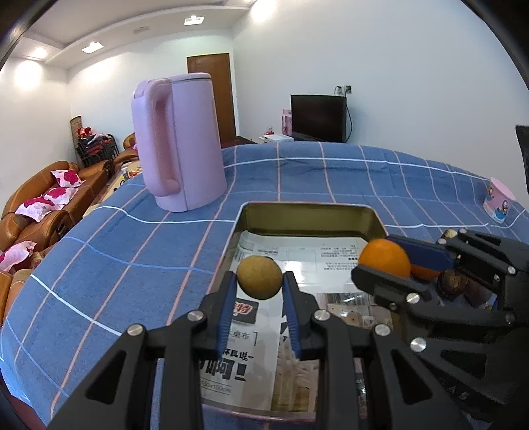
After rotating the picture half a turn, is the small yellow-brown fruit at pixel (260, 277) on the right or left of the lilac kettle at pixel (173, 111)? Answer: left
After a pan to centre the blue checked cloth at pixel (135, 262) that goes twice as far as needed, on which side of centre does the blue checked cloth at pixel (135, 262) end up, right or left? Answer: right
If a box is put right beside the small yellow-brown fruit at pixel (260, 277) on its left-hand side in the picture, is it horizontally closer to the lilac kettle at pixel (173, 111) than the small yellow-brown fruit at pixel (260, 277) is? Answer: yes
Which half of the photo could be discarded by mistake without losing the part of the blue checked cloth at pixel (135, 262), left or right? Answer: right
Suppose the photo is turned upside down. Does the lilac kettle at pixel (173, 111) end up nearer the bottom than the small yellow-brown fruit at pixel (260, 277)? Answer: yes
